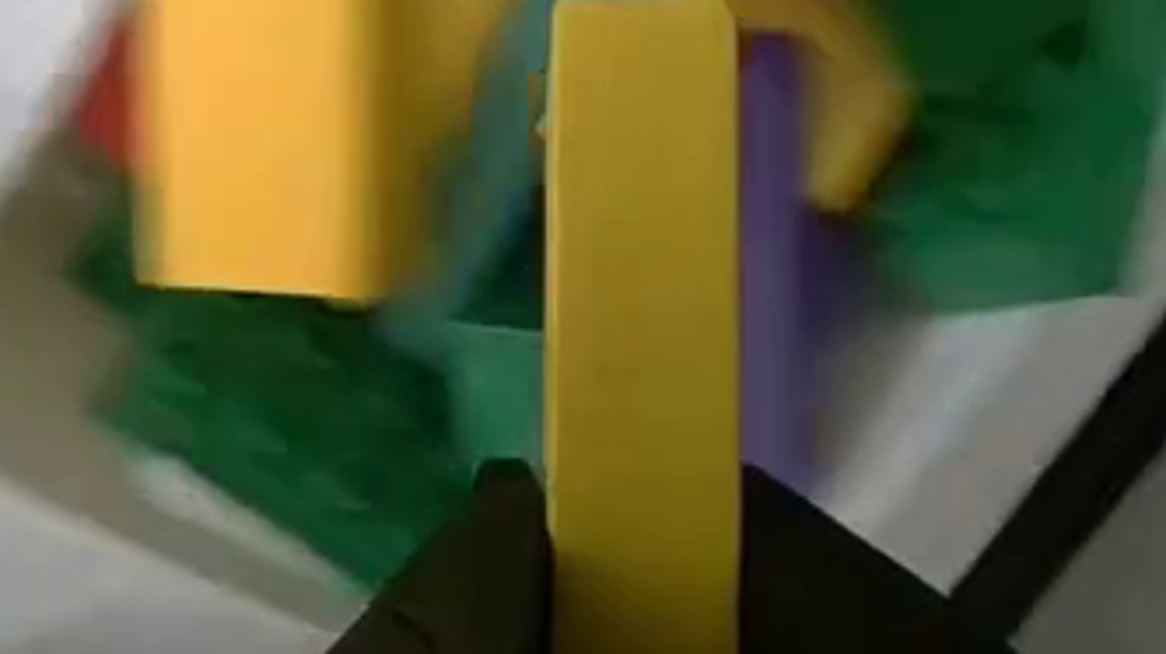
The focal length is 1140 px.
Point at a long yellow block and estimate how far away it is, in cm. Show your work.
Pixel: (646, 382)
Edges: (544, 468), (740, 468)
Apparent size = 740 − 544 = 196 px
Physical size ≈ 1.4 cm
Depth = focal length × physical size / apparent size = 1140 × 1.4 / 196 = 8.1 cm
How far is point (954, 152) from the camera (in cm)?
15.8
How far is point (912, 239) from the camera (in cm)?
16.5
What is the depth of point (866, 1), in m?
0.149
